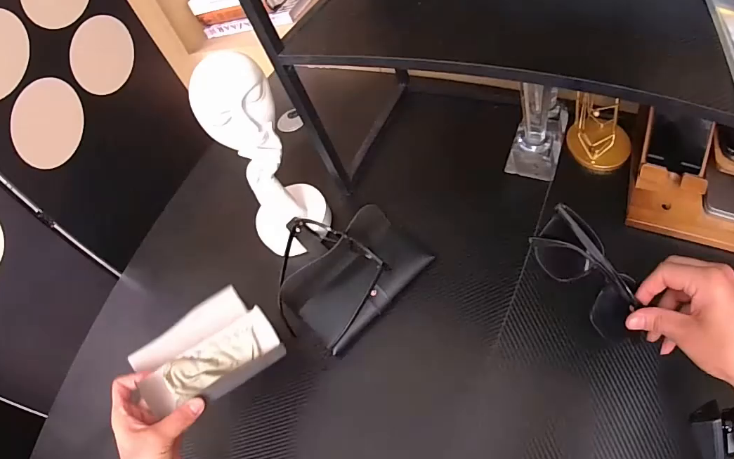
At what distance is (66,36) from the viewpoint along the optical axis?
0.543 m

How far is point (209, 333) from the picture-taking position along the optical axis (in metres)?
0.442

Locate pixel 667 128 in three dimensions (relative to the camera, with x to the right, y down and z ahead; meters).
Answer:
(0.500, -0.170, 0.576)

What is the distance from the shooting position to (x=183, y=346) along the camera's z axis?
0.430 m

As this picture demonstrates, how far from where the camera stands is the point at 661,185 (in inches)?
17.91

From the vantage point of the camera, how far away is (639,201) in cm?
46.7

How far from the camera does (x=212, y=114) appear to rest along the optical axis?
423 mm

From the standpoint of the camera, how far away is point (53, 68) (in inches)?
21.00

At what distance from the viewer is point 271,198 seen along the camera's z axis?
20.71 inches

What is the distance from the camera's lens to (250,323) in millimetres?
456

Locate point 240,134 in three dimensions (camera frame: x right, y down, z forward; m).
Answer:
(-0.139, -0.103, 0.449)
